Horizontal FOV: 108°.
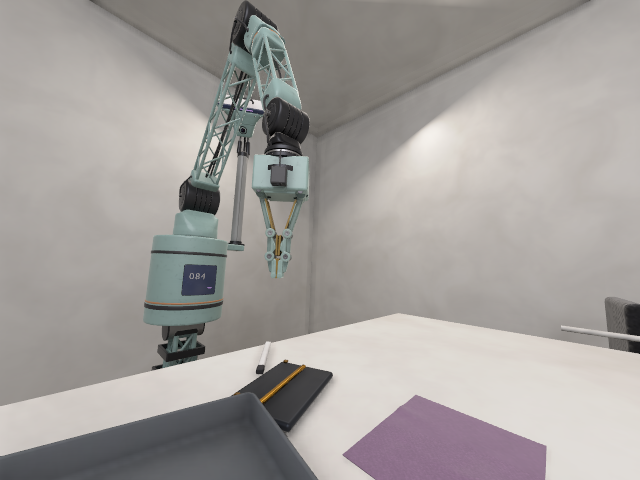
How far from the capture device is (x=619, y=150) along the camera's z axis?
1.262 m

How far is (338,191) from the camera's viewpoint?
8.648 ft

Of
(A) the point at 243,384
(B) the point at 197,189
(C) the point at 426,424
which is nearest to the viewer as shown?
(C) the point at 426,424

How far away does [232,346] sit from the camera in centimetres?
206.4

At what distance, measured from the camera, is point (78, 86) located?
4.780ft

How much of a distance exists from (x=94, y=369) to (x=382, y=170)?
8.526 feet

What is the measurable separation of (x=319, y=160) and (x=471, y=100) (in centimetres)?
161.5

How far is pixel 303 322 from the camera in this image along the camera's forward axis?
8.748 feet

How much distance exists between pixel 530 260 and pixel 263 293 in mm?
2086

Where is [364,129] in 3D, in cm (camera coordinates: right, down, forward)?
(46.9, -116.4, 248.0)

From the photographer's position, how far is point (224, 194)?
2.087 meters

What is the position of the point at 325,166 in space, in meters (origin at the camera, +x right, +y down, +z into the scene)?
(0.066, -0.883, 2.828)

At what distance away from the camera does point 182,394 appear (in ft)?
1.057

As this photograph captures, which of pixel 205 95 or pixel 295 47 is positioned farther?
pixel 205 95

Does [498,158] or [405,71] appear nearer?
[498,158]

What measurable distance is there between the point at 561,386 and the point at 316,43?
2213 mm

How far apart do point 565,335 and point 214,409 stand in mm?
1871

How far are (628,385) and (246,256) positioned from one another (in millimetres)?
2177

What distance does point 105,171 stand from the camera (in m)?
1.526

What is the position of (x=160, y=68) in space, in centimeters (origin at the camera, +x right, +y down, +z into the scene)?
(-120.7, -129.8, 178.3)

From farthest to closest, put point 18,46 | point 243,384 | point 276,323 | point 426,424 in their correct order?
point 276,323 → point 18,46 → point 243,384 → point 426,424

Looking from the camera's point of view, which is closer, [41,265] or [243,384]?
[243,384]

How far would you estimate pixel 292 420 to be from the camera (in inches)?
10.35
